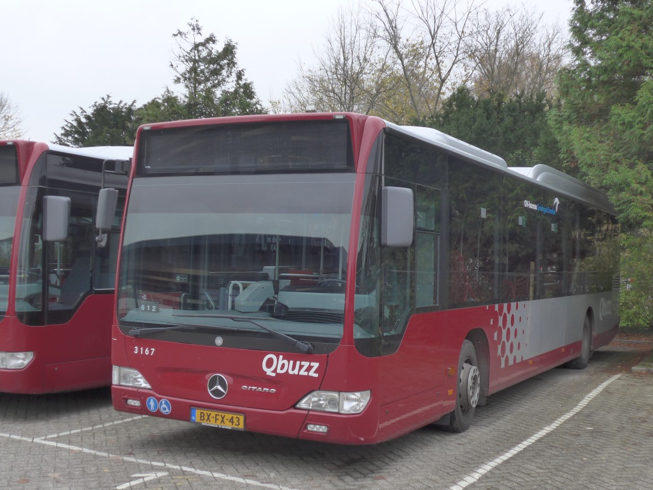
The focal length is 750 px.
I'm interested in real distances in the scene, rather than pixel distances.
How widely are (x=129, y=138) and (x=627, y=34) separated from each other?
22.8 metres

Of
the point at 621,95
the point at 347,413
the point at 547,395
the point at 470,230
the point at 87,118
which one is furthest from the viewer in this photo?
the point at 87,118

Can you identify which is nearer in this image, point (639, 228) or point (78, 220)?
point (78, 220)

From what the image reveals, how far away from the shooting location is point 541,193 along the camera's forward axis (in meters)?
10.8

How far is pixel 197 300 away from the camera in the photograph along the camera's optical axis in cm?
625

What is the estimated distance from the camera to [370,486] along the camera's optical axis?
581cm

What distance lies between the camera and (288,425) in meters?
5.81

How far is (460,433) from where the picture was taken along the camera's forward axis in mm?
7808

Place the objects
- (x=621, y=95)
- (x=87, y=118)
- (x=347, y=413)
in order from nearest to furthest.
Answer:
(x=347, y=413) → (x=621, y=95) → (x=87, y=118)

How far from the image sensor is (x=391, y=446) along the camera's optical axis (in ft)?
23.4

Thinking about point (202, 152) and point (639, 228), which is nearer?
point (202, 152)

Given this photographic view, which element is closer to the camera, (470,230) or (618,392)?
(470,230)

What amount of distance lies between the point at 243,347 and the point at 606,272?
35.0ft

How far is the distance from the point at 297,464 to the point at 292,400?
88 centimetres

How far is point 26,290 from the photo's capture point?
8020 mm

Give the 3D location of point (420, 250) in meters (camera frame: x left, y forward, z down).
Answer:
(-0.85, 6.71, 0.05)

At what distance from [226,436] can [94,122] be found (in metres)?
27.3

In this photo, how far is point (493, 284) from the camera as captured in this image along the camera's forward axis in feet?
28.5

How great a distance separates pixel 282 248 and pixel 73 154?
3941mm

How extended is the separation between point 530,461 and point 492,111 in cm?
1831

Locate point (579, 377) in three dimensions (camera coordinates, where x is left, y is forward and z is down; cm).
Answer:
(-421, 1239, 221)

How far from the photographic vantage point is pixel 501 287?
897 cm

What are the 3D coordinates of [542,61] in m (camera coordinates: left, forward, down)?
(-10.35, 35.80, -8.79)
